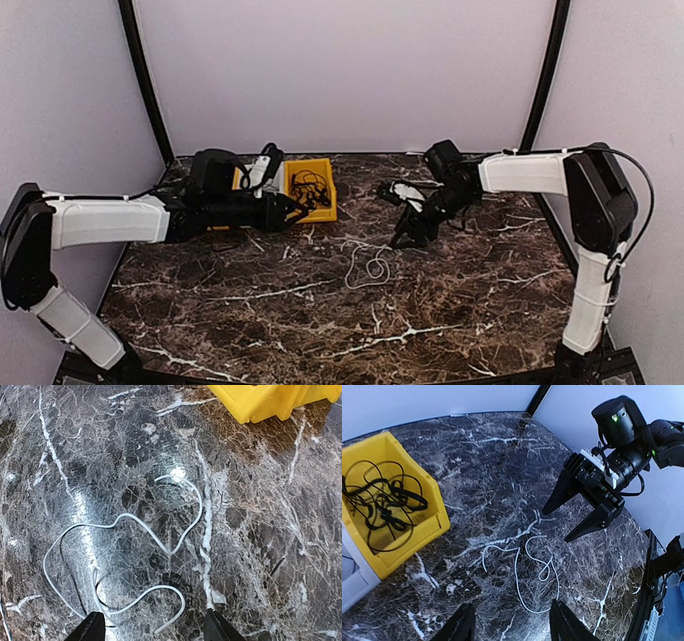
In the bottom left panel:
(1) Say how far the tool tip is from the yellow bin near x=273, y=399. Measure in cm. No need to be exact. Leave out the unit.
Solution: 17
